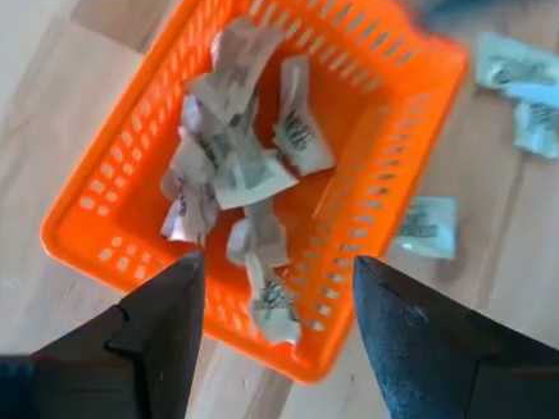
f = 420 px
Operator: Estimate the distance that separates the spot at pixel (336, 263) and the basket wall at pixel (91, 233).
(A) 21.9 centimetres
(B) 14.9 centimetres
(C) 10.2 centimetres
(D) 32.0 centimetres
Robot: C
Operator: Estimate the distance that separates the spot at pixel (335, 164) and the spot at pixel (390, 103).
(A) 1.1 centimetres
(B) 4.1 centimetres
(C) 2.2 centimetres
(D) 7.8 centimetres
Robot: B
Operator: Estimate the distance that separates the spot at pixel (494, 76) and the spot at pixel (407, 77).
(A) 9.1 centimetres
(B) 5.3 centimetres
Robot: A
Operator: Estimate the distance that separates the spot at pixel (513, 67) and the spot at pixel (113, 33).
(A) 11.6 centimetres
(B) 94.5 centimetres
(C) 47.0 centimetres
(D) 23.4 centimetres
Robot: D
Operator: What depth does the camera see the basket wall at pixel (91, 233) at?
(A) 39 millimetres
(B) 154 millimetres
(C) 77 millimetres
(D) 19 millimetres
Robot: B
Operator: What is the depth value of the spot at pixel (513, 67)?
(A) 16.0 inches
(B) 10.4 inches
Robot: B
